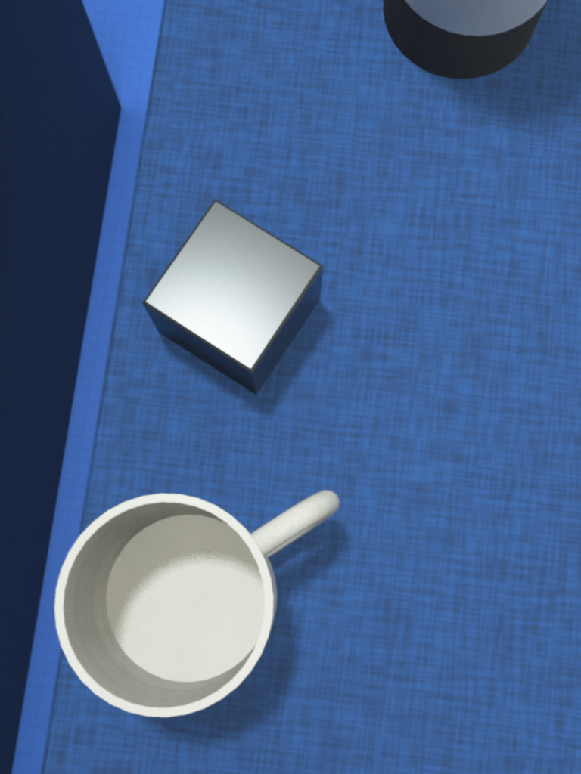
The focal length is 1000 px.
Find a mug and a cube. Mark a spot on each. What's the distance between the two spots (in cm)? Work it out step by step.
Mug: at (172, 599), depth ≈ 43.5 cm
Cube: at (235, 296), depth ≈ 40.8 cm
Gap across the image ≈ 13.3 cm
Depth gap = 43.5 - 40.8 = 2.7 cm
Total distance = sqrt(gap across the image^2 + depth gap^2) = sqrt(13.3^2 + 2.7^2) = 13.6 cm
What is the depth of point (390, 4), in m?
0.47
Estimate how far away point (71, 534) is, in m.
1.38
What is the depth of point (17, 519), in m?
1.21
